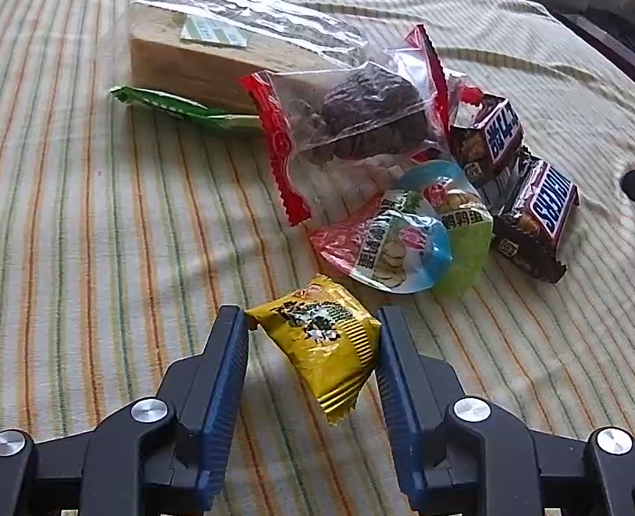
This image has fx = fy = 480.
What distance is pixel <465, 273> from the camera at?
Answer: Around 15.9 centimeters.
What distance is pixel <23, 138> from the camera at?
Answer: Around 16.2 centimeters.
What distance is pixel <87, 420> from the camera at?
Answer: Around 10.7 centimeters.
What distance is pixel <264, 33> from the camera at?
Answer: Around 18.6 centimeters.
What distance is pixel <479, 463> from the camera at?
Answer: Around 7.1 centimeters.
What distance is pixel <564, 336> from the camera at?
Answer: Around 16.4 centimeters.
